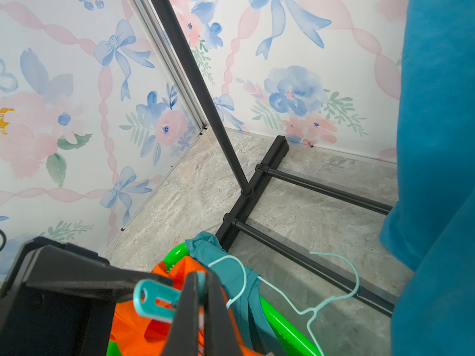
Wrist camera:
distance gripper fingertips→the orange t-shirt at pixel (x=140, y=334)?
Answer:
It's 12.6 inches.
How much higher or lower than the tool line is the teal plastic clothespin at pixel (x=151, y=289), as seen by the wrist camera?
Answer:
Nudge it 0.1 inches down.
The gripper must shift which way to line up with the teal plastic clothespin at pixel (x=151, y=289), left or right?
Answer:
left
Checking: how far is the teal plastic clothespin at pixel (x=151, y=289) from my camera right now?
Answer:
Depth: 3.8 inches.
